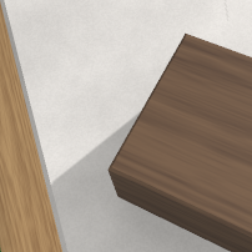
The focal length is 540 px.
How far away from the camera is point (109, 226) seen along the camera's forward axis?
0.177 meters

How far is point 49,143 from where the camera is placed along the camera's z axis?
19.2 cm

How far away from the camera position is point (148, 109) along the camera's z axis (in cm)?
16.3

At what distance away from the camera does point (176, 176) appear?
0.153 metres

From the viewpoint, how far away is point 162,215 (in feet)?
0.562

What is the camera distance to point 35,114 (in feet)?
0.650

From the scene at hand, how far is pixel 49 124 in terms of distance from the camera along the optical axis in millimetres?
196
